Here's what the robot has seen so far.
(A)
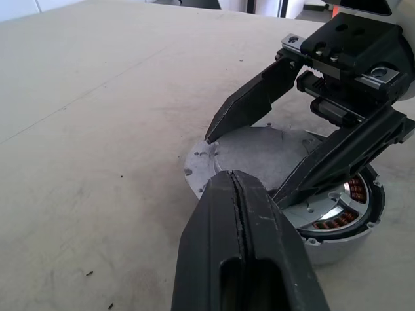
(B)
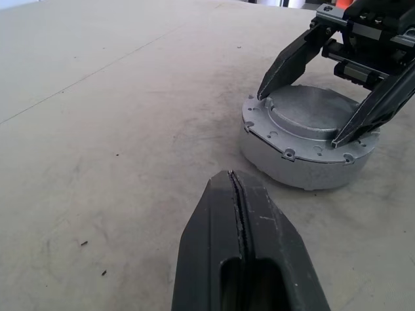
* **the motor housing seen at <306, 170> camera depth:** 155 mm.
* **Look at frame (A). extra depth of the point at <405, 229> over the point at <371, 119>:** 31 mm.
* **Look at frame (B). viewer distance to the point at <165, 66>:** 307 mm.
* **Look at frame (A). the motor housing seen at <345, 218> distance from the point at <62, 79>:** 336 mm.
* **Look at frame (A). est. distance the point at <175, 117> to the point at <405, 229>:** 196 mm.
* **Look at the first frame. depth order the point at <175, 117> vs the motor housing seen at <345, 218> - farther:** The point at <175, 117>.
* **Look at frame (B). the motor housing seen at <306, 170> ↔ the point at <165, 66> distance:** 221 mm.
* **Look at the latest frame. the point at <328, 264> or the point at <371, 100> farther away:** The point at <371, 100>.
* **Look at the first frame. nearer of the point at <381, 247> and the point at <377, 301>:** The point at <377, 301>.
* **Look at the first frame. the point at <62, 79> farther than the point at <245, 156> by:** 158 mm.
